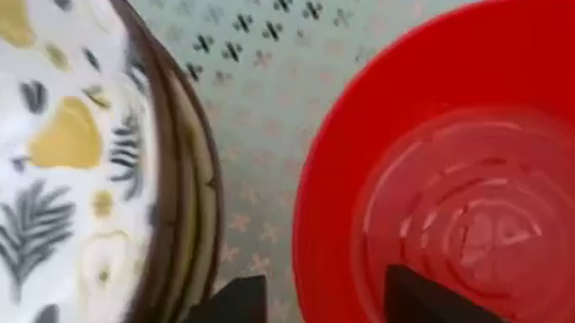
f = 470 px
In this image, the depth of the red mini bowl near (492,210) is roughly 144 millimetres.
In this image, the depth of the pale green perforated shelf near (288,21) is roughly 169 millimetres.
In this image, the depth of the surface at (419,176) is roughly 146 millimetres.
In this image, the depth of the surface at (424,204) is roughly 145 millimetres.
